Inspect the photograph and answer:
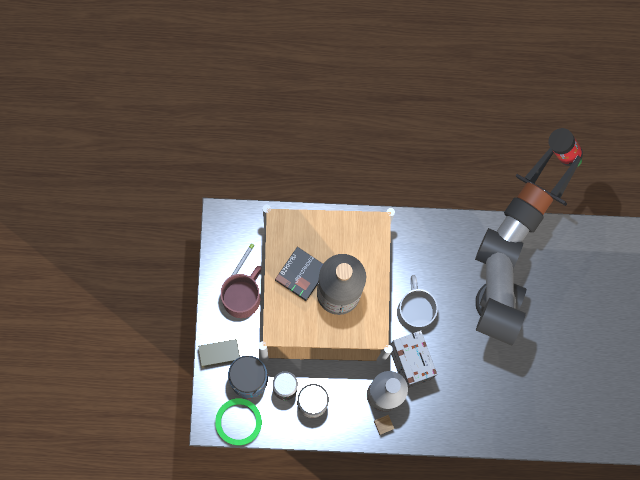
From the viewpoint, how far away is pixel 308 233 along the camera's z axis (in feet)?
10.485

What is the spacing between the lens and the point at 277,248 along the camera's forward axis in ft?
10.464

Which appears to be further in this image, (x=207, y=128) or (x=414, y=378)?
(x=207, y=128)

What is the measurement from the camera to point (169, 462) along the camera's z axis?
418.3 cm

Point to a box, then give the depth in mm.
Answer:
(413, 359), 3292 mm

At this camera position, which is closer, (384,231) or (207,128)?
(384,231)

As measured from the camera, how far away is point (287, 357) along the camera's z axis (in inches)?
135.06

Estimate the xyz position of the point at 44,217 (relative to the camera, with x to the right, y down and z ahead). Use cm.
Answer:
(-74.4, -6.1, 428.1)

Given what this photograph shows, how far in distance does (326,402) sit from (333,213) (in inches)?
16.03

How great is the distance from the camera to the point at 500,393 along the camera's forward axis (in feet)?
11.295

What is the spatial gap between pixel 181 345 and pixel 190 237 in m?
0.293

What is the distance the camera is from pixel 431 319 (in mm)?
3455

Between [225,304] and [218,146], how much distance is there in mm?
1050

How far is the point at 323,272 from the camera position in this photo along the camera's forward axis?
2935 millimetres

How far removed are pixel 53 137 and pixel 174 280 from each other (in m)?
0.515

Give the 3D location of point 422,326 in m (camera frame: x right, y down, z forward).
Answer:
(0.218, 0.184, 3.372)

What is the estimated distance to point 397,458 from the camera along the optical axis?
4197mm

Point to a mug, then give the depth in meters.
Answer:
(417, 308), 3.465 meters
